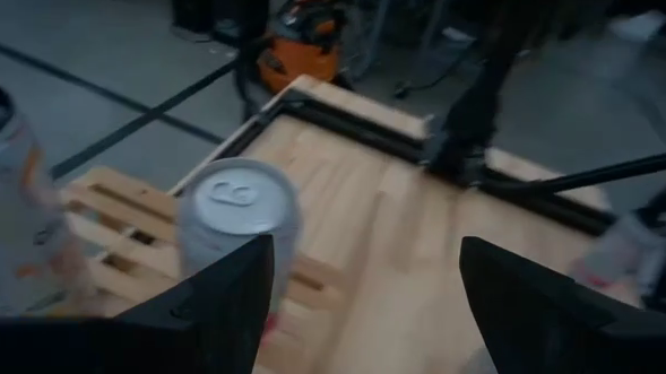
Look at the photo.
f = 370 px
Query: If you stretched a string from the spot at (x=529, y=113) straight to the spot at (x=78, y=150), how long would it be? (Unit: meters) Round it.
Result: 3.1m.
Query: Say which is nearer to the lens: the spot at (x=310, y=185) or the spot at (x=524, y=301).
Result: The spot at (x=524, y=301).
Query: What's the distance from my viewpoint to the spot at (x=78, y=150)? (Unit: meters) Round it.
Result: 1.7m.
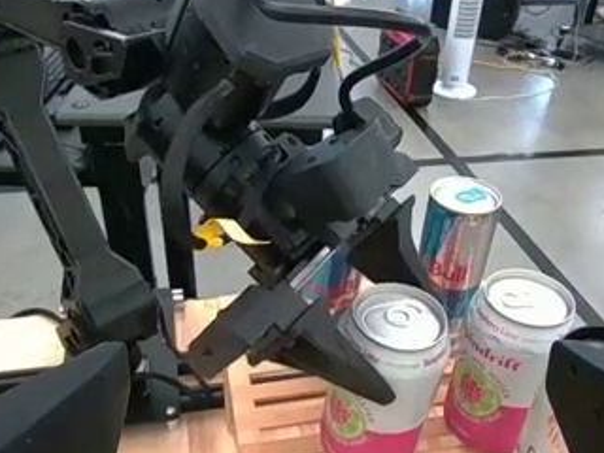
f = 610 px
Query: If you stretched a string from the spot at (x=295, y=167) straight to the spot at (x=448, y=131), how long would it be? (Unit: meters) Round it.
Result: 3.1m.
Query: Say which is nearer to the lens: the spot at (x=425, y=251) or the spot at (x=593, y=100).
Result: The spot at (x=425, y=251).
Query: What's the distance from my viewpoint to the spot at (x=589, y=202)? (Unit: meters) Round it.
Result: 2.7m.
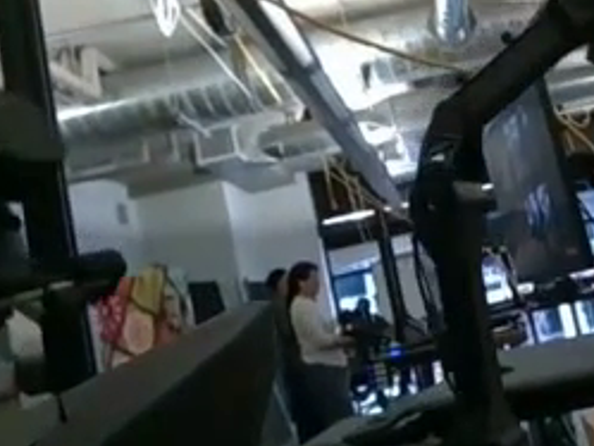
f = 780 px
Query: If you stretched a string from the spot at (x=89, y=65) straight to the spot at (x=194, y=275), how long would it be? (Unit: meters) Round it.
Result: 1.5m.
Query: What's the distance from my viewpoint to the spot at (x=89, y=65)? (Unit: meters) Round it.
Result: 5.1m.
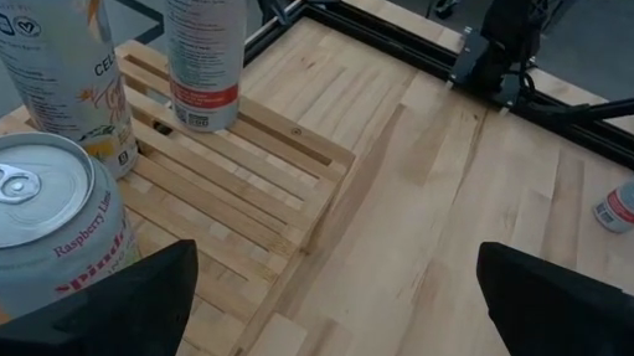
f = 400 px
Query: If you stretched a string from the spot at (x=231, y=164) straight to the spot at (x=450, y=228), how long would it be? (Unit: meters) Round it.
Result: 0.3m.
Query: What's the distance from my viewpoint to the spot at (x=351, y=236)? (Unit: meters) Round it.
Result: 0.5m.
